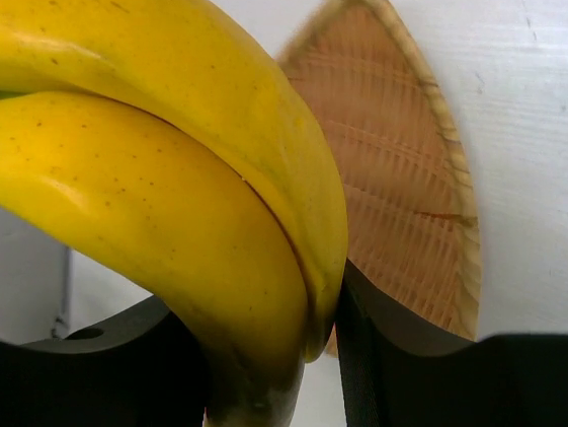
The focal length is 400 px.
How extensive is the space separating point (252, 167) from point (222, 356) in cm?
4.2

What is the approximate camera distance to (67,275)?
1.727ft

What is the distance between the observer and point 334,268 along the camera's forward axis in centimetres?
10.3

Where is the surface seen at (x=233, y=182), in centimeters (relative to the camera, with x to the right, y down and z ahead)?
(-1.0, -0.6, 8.0)

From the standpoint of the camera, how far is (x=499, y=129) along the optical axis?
20.7 cm

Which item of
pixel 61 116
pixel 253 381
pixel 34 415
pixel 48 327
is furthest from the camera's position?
pixel 48 327

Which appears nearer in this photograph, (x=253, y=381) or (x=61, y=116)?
(x=61, y=116)

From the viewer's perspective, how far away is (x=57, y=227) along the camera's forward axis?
6.7 cm

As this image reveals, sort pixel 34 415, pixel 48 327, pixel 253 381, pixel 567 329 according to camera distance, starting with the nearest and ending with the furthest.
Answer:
1. pixel 34 415
2. pixel 253 381
3. pixel 567 329
4. pixel 48 327

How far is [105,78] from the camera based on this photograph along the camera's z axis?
6.8 cm

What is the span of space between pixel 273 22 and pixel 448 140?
0.503 feet

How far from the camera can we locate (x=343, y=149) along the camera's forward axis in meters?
0.244

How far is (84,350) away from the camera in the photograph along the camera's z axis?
6.1 cm

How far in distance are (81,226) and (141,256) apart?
11 mm

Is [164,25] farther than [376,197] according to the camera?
No

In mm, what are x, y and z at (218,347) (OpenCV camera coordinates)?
(-14, 29, 86)

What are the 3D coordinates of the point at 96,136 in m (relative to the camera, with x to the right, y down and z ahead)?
(-0.032, -0.013, 0.069)

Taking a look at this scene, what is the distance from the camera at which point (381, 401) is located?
0.066m

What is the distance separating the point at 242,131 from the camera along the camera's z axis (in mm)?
78

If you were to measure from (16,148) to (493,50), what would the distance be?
220 mm

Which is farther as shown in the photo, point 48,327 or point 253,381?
point 48,327

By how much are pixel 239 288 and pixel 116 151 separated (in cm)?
3.4
